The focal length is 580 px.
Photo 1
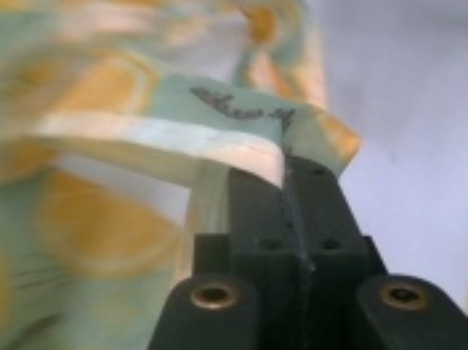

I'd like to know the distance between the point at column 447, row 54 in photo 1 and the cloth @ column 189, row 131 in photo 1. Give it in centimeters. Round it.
The actual distance between the point at column 447, row 54 in photo 1 and the cloth @ column 189, row 131 in photo 1 is close to 21 centimeters.
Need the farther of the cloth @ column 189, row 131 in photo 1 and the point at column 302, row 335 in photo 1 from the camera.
Comparing the point at column 302, row 335 in photo 1 and the cloth @ column 189, row 131 in photo 1, the more distant object is the cloth @ column 189, row 131 in photo 1.
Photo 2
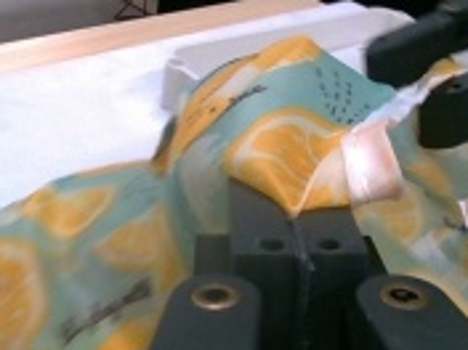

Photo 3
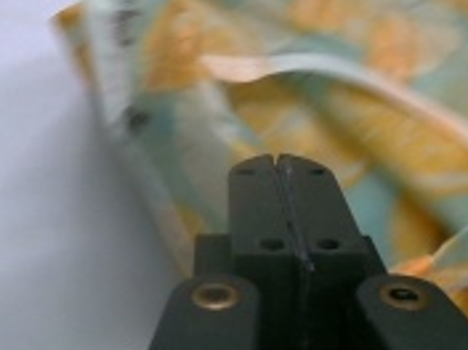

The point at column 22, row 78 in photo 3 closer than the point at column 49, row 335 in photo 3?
no
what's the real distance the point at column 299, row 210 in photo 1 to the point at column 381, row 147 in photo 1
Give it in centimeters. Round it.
The vector from the point at column 299, row 210 in photo 1 to the point at column 381, row 147 in photo 1 has a length of 16 centimeters.
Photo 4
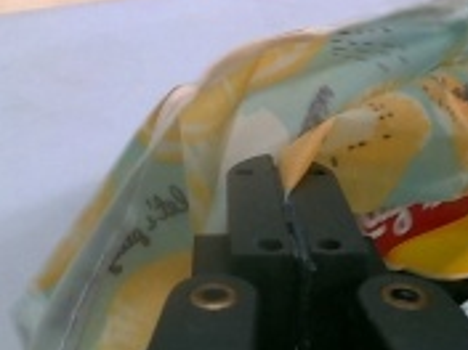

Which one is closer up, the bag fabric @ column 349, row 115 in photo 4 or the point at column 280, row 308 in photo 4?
Of the two, the bag fabric @ column 349, row 115 in photo 4 and the point at column 280, row 308 in photo 4, the one nearest the camera is the point at column 280, row 308 in photo 4.
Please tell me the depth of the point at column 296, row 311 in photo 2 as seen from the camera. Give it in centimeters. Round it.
The point at column 296, row 311 in photo 2 appears at a camera distance of 8 centimeters.
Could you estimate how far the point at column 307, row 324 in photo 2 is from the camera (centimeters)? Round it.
The image puts the point at column 307, row 324 in photo 2 at a depth of 8 centimeters.
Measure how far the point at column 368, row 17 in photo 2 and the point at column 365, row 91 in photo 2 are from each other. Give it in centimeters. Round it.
In the real scene, the point at column 368, row 17 in photo 2 and the point at column 365, row 91 in photo 2 are separated by 52 centimeters, point to point.
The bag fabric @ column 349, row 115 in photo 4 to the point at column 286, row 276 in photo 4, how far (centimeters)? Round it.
As the crow flies, the bag fabric @ column 349, row 115 in photo 4 to the point at column 286, row 276 in photo 4 is 7 centimeters.
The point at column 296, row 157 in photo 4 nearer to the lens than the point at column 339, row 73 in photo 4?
yes
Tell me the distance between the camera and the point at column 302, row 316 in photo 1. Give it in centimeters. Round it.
In camera coordinates, the point at column 302, row 316 in photo 1 has a depth of 8 centimeters.
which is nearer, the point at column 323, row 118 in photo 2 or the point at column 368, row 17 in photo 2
From the camera's viewpoint, the closer of the point at column 323, row 118 in photo 2 and the point at column 368, row 17 in photo 2 is the point at column 323, row 118 in photo 2.
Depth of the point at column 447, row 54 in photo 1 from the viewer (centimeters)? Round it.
The depth at the point at column 447, row 54 in photo 1 is 30 centimeters.
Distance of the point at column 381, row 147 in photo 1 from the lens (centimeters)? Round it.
The image puts the point at column 381, row 147 in photo 1 at a depth of 24 centimeters.
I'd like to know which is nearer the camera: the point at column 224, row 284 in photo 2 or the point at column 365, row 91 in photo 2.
Of the point at column 224, row 284 in photo 2 and the point at column 365, row 91 in photo 2, the shallower in depth is the point at column 224, row 284 in photo 2.
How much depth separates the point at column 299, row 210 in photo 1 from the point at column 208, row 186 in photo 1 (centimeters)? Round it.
Subtracting the depth of the point at column 299, row 210 in photo 1 from that of the point at column 208, row 186 in photo 1 gives 4 centimeters.
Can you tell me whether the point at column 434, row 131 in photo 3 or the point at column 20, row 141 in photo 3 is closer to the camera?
Between the point at column 434, row 131 in photo 3 and the point at column 20, row 141 in photo 3, the lens is nearest to the point at column 434, row 131 in photo 3.
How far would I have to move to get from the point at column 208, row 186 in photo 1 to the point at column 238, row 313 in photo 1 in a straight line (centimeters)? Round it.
From the point at column 208, row 186 in photo 1 to the point at column 238, row 313 in photo 1 it is 6 centimeters.
